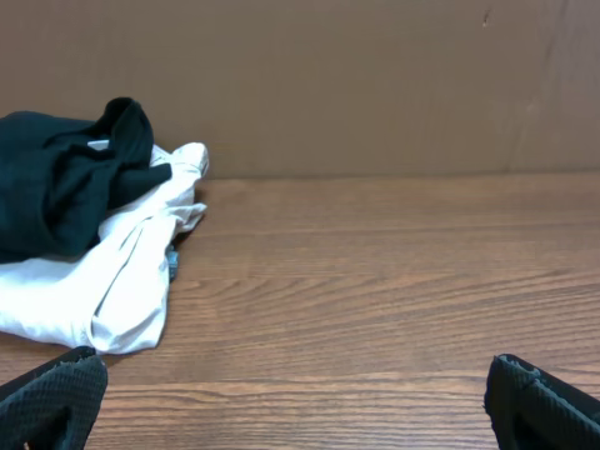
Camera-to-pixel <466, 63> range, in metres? 0.536 metres
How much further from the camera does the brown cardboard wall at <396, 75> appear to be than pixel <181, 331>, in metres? 0.200 metres
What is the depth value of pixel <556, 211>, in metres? 0.524 metres
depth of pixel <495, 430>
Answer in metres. 0.093 metres
